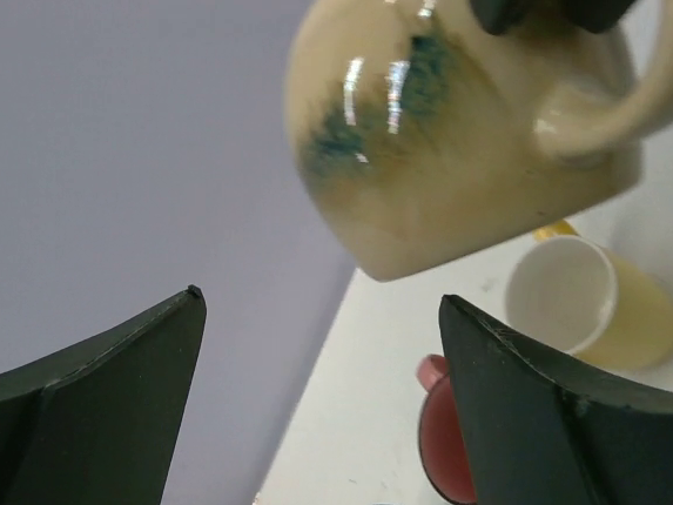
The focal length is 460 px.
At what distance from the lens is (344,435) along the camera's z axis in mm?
599

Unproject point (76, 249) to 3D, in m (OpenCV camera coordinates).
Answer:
(-0.308, -0.003, 0.543)

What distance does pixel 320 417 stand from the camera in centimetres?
65.9

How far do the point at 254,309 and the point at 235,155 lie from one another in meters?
0.219

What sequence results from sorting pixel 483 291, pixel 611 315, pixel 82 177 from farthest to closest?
1. pixel 82 177
2. pixel 483 291
3. pixel 611 315

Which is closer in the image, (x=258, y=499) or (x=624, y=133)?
(x=624, y=133)

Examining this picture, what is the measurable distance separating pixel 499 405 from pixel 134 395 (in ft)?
0.255

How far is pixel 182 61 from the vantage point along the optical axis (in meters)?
0.536

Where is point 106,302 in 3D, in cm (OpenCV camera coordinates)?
(-28.8, 6.3, 57.5)

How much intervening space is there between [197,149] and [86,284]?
0.214 m

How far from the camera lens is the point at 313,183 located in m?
0.133

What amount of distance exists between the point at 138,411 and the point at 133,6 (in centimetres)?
53.3

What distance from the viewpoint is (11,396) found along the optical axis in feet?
0.224

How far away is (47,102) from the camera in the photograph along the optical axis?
0.490 m

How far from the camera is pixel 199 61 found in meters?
0.544

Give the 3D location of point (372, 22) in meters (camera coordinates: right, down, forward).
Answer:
(0.009, -0.054, 0.108)

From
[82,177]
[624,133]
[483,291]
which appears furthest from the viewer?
[82,177]

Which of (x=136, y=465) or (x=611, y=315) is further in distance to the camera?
(x=611, y=315)

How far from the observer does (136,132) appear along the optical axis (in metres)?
0.536

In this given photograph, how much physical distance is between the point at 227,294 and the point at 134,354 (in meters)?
0.552

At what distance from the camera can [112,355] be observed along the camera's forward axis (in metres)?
0.092

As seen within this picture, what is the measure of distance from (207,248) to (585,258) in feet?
1.490

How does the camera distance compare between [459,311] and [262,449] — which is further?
[262,449]
